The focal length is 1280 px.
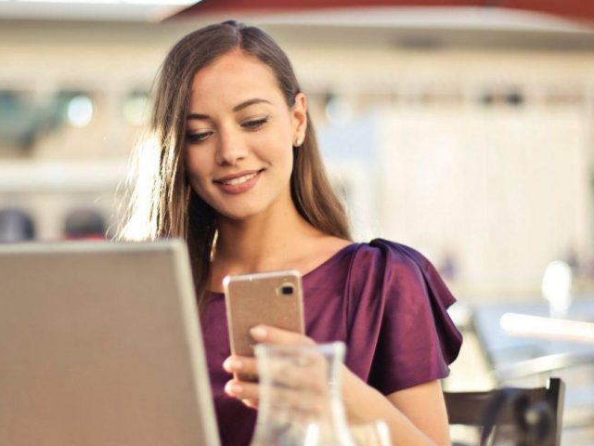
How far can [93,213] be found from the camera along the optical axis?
40.1m

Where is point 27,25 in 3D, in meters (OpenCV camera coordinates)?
(-8.25, -6.03, 39.02)

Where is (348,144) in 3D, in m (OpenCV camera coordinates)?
(1.37, -2.08, 33.97)

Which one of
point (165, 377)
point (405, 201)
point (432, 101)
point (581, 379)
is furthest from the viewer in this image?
point (432, 101)

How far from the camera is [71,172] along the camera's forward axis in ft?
120

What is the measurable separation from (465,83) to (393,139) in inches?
301

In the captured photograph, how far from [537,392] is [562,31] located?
41579 millimetres

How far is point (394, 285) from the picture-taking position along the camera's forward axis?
1.51 metres

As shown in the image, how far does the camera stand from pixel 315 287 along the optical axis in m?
1.58

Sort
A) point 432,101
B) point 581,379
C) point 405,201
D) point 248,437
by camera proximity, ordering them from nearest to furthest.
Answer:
point 248,437 < point 581,379 < point 405,201 < point 432,101

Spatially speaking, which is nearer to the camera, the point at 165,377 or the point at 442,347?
the point at 165,377

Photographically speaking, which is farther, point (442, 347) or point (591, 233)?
point (591, 233)

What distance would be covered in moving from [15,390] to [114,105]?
126 feet

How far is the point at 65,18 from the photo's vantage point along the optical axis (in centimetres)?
3904

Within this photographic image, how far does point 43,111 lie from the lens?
120ft

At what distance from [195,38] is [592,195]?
38.1m

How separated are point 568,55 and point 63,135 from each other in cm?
1670

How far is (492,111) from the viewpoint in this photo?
37699 mm

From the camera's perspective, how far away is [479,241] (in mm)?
34842

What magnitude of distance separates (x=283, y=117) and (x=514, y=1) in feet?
6.75

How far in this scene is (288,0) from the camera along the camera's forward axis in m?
3.38

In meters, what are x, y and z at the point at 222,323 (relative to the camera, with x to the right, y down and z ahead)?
(-0.09, 0.12, 1.56)

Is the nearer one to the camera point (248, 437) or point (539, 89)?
point (248, 437)
